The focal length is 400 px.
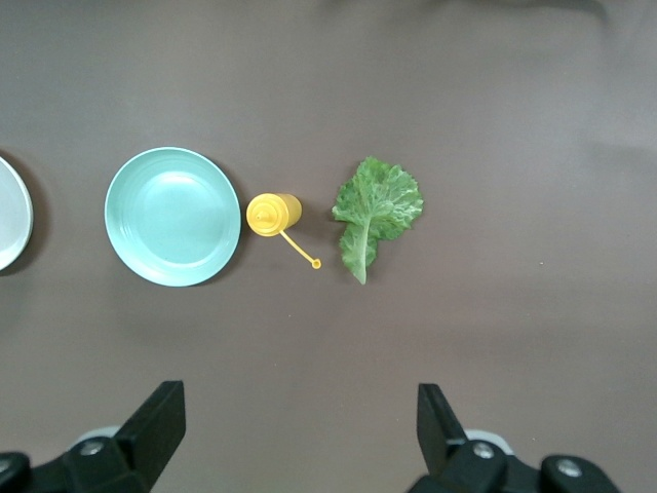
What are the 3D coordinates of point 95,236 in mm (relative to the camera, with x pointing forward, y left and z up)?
(600, 357, 17)

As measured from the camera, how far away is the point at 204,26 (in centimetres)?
54.8

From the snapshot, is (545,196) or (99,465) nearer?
(99,465)

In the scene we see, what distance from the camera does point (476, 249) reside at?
1.897 feet

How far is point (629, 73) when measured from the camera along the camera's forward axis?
21.01 inches

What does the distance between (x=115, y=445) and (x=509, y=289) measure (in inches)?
22.59

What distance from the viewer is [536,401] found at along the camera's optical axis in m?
0.608

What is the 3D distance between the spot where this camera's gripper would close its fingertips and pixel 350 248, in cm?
40.4

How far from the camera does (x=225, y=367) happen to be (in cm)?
62.2

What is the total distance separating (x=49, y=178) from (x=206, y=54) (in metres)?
0.300

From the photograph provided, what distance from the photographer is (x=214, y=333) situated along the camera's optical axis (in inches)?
24.20

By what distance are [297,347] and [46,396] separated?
0.424 m

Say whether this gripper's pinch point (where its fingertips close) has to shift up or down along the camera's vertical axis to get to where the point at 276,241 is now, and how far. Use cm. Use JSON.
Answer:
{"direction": "up", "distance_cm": 6.9}

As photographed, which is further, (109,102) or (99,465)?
(109,102)

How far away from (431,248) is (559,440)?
0.369m

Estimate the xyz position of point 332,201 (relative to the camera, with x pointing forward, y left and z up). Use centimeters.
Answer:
(57.8, -0.2, 6.7)

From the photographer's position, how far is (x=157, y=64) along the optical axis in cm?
55.8

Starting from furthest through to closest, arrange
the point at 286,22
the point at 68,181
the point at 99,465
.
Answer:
1. the point at 68,181
2. the point at 286,22
3. the point at 99,465

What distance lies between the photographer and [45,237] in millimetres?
604

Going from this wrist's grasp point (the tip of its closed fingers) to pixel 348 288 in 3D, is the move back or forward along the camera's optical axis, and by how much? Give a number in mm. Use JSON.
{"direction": "forward", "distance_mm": 432}

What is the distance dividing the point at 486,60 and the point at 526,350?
42.5 cm

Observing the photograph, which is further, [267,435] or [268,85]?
[267,435]

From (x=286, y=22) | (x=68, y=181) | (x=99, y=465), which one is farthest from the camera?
(x=68, y=181)

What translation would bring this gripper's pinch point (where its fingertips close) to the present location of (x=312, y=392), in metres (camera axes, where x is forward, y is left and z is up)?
(0.458, 0.018, -0.167)

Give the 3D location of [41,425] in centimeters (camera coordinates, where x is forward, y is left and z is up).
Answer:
(65.1, 47.9, -29.4)

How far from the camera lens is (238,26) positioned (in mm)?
546

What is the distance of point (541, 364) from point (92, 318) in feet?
2.289
